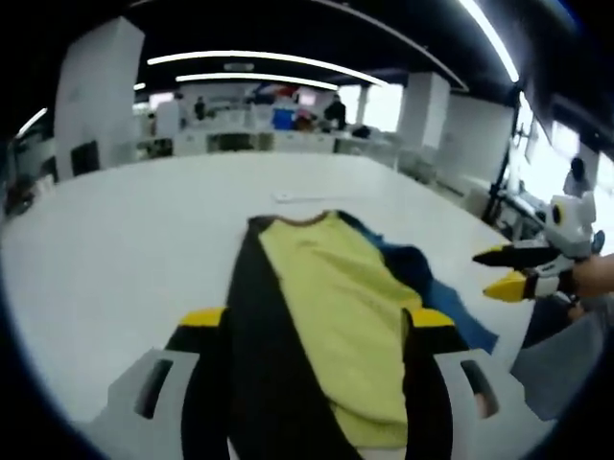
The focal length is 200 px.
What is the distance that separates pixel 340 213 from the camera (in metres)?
0.423

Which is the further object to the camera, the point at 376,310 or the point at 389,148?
the point at 389,148

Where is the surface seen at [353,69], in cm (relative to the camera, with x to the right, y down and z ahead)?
(110.2, -437.5, 451.7)

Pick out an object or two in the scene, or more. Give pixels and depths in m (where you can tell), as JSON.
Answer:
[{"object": "white tabletop", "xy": [115, 241]}, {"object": "blue panel", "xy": [437, 287], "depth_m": 0.253}, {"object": "three-colour garment", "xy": [331, 317], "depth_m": 0.220}]

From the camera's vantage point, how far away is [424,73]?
9.869 feet

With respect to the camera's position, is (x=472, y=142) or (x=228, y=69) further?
(x=228, y=69)

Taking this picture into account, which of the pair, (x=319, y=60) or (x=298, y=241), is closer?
(x=298, y=241)

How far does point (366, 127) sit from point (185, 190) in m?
2.993

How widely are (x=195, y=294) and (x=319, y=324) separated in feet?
0.536

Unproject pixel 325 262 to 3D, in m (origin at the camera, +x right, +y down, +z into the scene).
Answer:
(0.017, 0.060, 0.313)

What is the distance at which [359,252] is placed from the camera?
1.126 feet

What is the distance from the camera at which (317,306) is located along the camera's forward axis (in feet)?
0.755

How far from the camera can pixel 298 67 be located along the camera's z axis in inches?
194.65

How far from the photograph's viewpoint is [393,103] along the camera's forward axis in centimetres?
506.8

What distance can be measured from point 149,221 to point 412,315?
476mm

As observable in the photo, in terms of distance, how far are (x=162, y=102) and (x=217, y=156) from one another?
168.5 cm

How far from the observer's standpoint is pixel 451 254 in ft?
1.272

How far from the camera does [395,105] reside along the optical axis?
5.014 m
